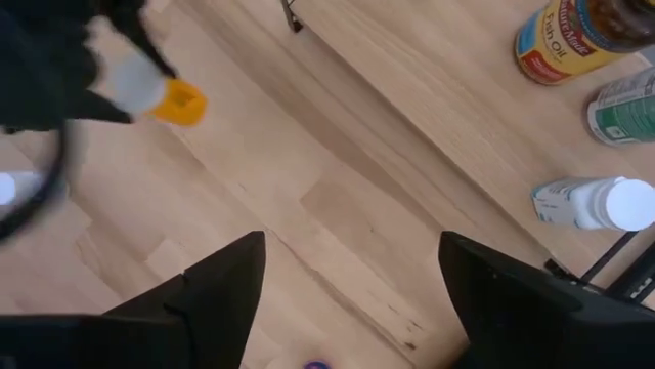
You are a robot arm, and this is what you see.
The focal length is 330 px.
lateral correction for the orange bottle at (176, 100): Left 5.1 in.
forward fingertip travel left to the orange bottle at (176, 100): 6.9 in.
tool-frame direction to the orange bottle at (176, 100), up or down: Up.
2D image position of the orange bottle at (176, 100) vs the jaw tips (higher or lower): Higher.
